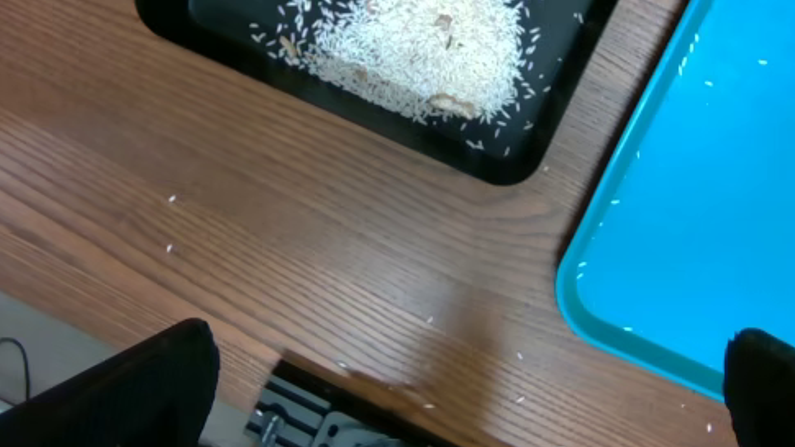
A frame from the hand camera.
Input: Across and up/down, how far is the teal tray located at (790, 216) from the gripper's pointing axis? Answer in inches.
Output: You'd move 8.3 in to the right and 4.6 in down.
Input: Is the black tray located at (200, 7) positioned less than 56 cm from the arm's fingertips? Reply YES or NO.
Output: YES
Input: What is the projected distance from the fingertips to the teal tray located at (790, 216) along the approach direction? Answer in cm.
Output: 23.1 cm ahead.
